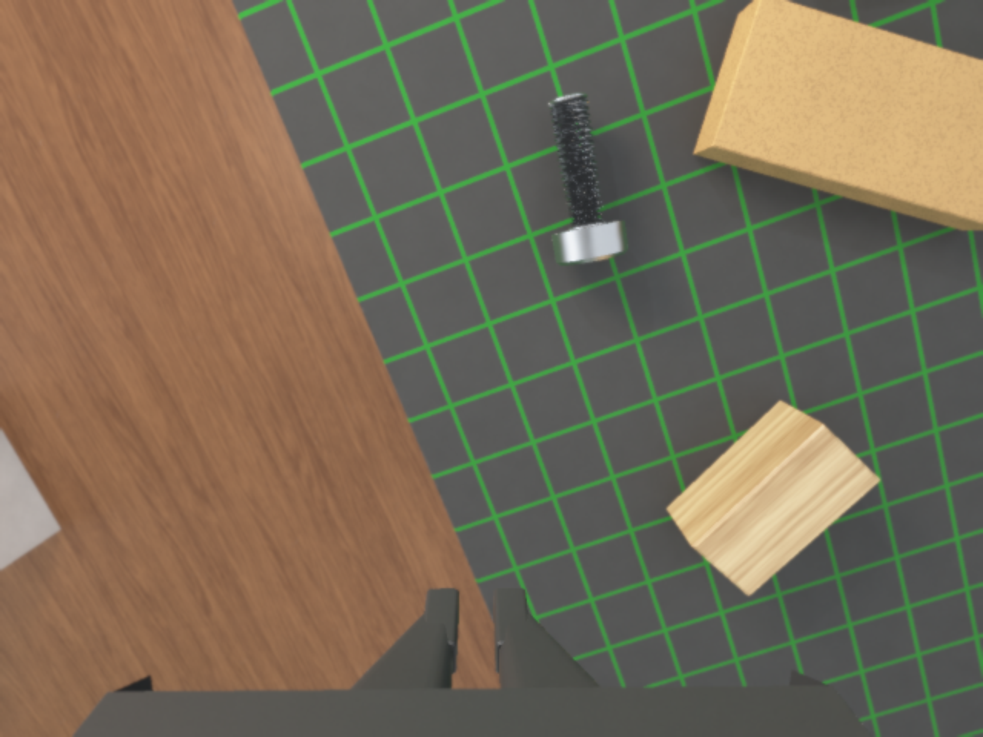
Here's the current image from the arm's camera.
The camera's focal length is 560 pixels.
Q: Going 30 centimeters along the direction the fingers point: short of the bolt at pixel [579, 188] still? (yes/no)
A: no
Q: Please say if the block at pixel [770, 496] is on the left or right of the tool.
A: right
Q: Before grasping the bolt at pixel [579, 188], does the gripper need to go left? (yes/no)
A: no
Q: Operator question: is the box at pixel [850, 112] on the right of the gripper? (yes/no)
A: yes
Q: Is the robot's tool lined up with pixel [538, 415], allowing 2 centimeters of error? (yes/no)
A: no
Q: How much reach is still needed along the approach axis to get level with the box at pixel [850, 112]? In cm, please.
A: 16.6
